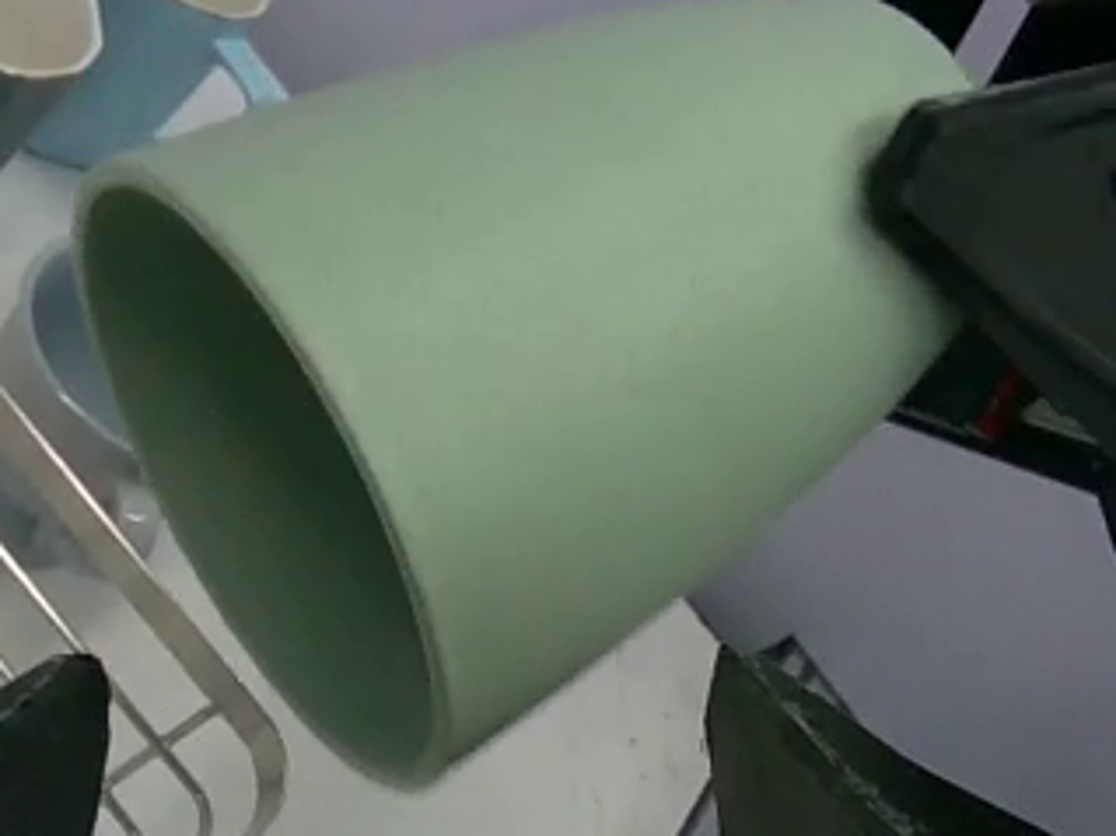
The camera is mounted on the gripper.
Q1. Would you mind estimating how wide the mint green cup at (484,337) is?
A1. about 7 cm

